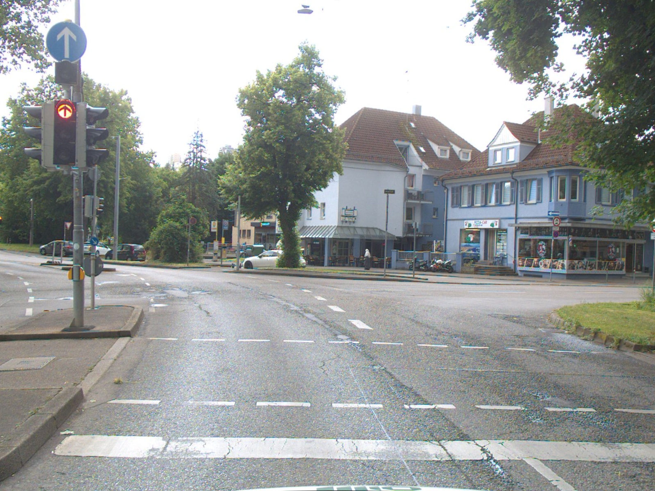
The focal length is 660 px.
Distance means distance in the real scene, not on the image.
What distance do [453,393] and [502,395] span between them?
535mm

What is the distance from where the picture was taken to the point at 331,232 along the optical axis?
5765 centimetres

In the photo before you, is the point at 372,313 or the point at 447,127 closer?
the point at 372,313

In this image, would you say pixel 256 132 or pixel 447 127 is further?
pixel 447 127

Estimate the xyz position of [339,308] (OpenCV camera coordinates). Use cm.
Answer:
(28, 145, 1593)

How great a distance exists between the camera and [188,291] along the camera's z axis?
20.5m

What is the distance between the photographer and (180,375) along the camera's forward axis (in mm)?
7489

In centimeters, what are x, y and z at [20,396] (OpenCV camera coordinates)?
(-268, 125, 580)

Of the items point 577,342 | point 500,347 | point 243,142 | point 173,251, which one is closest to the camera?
point 500,347

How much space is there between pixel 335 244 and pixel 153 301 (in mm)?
44857

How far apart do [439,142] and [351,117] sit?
8.75 m

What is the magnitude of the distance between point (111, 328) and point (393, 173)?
49.4 metres

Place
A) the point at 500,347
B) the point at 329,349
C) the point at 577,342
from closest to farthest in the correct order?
the point at 329,349, the point at 500,347, the point at 577,342

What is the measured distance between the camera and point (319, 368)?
8051mm

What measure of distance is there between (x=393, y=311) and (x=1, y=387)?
10285mm

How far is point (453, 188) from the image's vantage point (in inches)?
2135

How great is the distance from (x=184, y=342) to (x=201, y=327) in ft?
5.86

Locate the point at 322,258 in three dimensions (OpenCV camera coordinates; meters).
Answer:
(-0.41, 1.11, 59.31)

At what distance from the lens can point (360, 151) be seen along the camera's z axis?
58.1m

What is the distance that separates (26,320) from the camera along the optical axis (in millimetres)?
12725

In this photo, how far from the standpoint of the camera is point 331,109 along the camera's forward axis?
120 ft

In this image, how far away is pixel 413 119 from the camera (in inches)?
2586

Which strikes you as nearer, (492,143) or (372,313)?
(372,313)
